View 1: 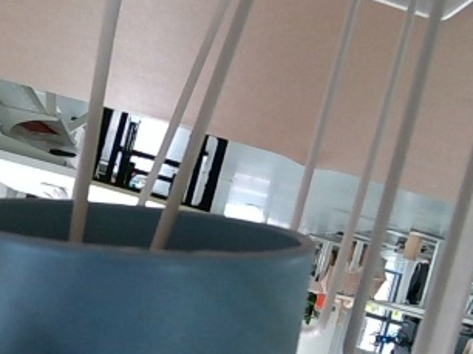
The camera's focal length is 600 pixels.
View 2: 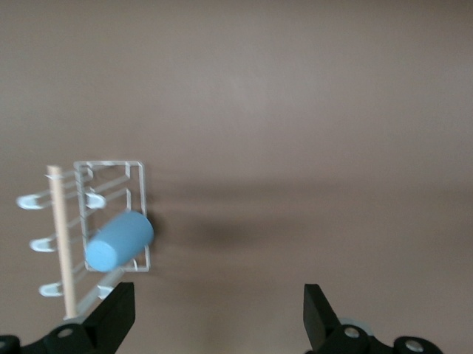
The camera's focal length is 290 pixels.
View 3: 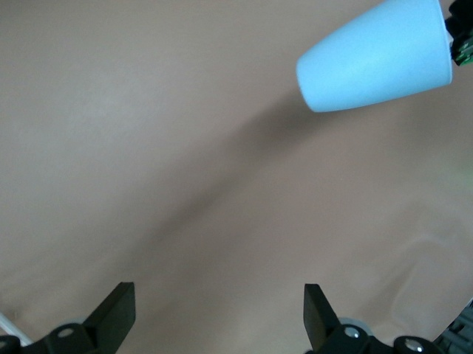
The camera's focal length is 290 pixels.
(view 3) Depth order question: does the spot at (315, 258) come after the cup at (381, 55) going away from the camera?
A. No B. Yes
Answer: B
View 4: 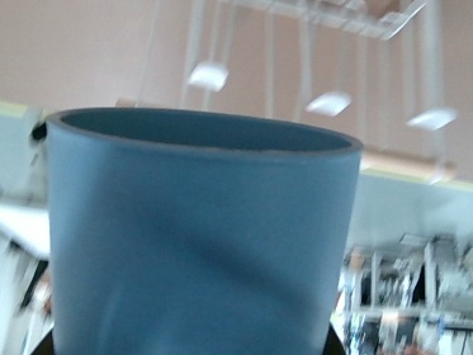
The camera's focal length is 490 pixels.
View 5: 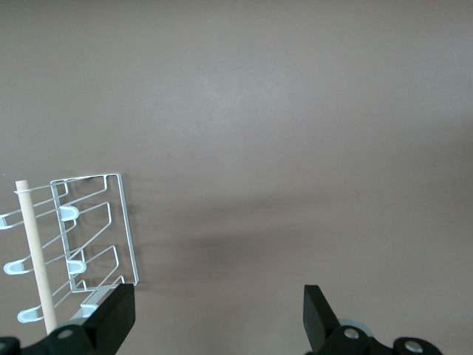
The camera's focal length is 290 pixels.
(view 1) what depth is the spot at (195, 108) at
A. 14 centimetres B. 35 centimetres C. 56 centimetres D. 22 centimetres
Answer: C
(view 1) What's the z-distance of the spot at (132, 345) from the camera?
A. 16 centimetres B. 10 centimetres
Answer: B
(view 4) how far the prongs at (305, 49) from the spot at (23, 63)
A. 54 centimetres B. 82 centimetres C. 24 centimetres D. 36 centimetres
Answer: D
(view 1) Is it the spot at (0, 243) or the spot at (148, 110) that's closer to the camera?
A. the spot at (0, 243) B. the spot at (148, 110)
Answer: A
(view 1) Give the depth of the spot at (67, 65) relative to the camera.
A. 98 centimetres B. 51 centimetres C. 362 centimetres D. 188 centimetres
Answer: B
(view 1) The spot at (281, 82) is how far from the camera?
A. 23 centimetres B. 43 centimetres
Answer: B
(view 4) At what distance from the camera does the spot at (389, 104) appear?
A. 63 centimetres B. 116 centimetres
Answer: A
